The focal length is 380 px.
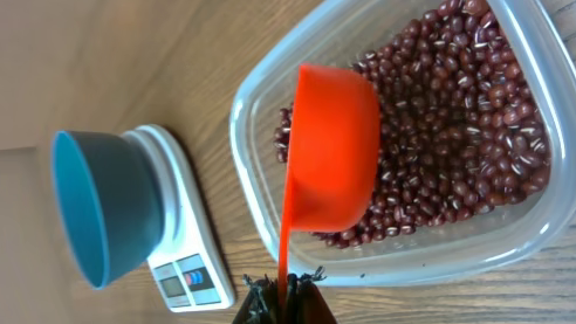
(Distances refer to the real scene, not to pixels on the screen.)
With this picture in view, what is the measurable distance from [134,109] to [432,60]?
1.409ft

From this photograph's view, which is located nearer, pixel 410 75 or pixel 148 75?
pixel 410 75

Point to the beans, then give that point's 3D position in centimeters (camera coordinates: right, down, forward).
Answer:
(452, 117), at (7.6, -2.1, 17.4)

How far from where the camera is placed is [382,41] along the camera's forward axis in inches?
7.02

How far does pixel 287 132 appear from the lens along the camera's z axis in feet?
0.730

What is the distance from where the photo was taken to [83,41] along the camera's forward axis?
1.997 feet

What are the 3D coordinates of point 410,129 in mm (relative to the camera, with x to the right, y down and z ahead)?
(60, -16, 184)

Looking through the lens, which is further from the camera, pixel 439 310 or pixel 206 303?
pixel 206 303

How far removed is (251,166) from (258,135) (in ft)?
0.061

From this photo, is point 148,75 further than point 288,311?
Yes

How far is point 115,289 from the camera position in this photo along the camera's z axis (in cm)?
70.3

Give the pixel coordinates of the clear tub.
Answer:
[574,117]

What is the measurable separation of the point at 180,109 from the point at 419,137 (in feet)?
0.963

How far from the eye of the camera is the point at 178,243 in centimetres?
41.4

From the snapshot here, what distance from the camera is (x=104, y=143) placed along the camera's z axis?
1.208ft

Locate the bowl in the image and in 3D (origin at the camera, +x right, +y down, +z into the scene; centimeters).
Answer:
[100, 206], at (-16.1, 3.8, 32.8)

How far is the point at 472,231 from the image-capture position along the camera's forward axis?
0.530 ft

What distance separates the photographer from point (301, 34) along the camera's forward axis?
6.59 inches

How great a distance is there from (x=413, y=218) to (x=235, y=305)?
0.883ft

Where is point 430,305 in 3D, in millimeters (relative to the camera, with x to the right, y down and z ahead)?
(86, 87, 226)
